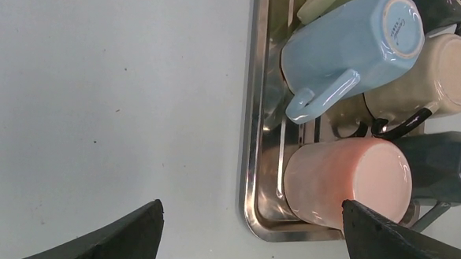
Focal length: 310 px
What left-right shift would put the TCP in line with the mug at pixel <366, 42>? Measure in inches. right: 3.4
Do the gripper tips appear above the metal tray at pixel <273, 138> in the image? no
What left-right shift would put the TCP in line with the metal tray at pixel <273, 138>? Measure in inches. right: 0.8
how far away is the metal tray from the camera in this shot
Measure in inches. 12.3
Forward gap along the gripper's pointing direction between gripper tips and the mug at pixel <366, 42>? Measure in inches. 5.5
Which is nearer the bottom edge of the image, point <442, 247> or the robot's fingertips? point <442, 247>
